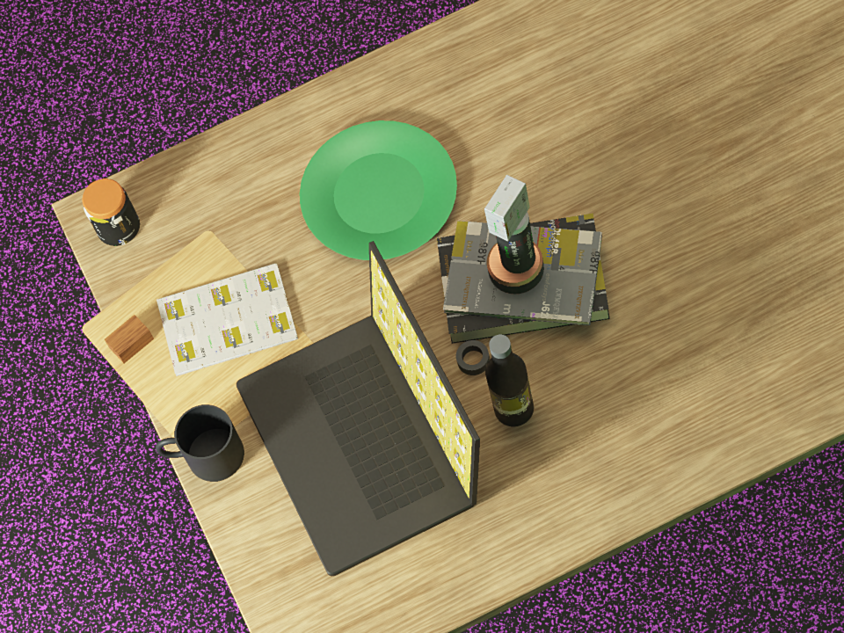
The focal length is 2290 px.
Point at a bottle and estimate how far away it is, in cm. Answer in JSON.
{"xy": [508, 383], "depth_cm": 329.5}
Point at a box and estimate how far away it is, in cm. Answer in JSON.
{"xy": [507, 207], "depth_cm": 325.8}
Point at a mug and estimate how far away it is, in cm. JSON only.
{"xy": [206, 443], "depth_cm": 347.3}
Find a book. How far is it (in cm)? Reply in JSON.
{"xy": [542, 302], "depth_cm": 345.7}
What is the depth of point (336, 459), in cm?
342.7
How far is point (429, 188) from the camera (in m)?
3.613
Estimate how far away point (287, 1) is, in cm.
489.3
